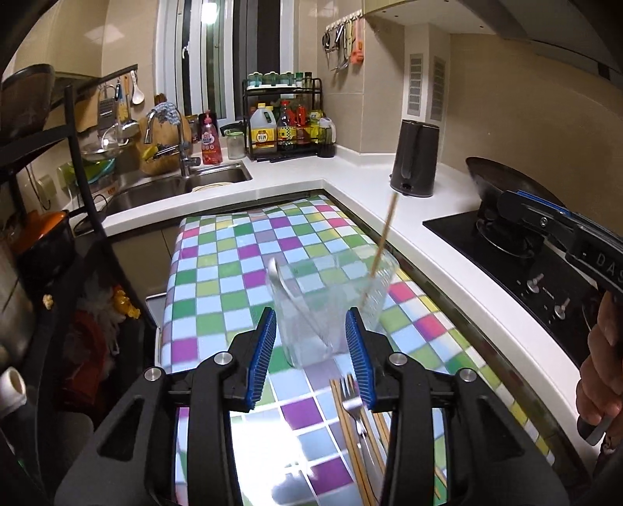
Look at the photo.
distance from the spot at pixel (121, 190) to the spot at pixel (344, 434) in inches? Round it.
52 inches

camera to the spot at pixel (344, 434) longer than camera to the spot at pixel (238, 163)? Reply YES or NO.
NO

Is the spot at pixel (121, 190) in excess of 20 inches from the lens? Reply YES or NO.
YES

Which is at a greater distance from the camera, the spot at pixel (289, 205) or the spot at pixel (115, 180)?
the spot at pixel (115, 180)

